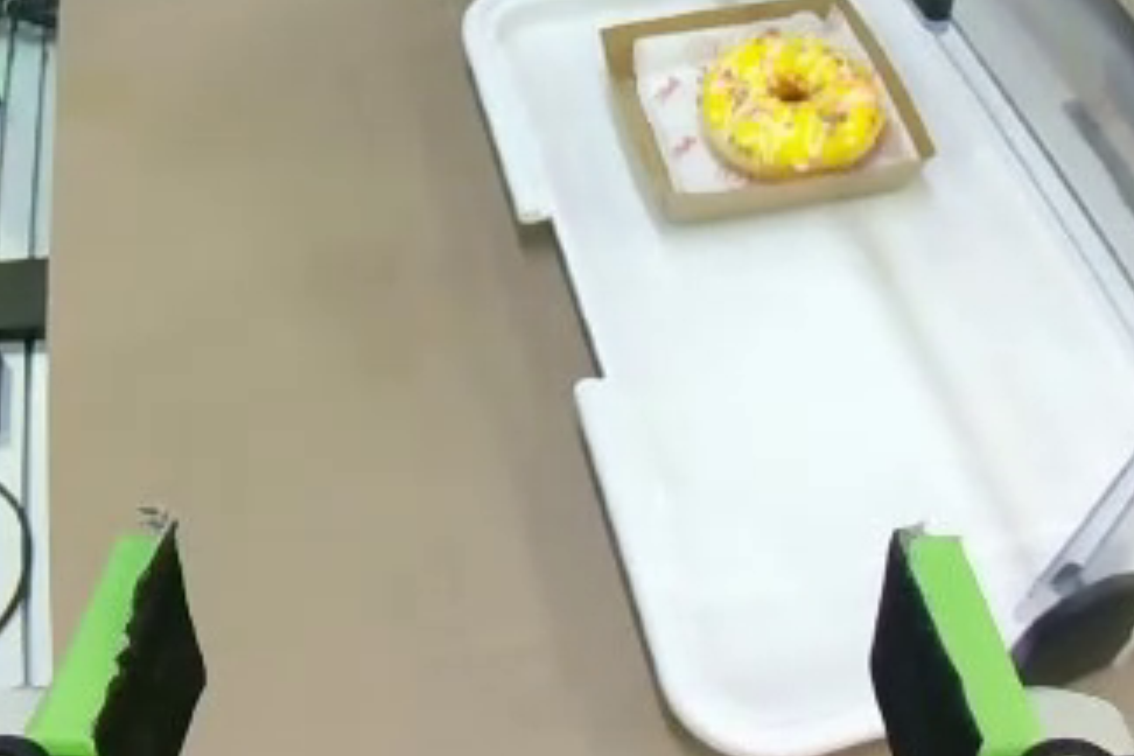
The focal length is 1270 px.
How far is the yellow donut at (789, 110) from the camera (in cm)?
65.6
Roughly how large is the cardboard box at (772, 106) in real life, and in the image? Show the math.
Actual size ~ 14.9 cm
Opposite edges: (623, 132), (899, 84)
Apparent size = sqrt((899 - 623)**2 + (132 - 84)**2) = 280 px
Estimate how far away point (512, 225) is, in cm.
63.0
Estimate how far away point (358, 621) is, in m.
0.49
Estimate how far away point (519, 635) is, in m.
0.48
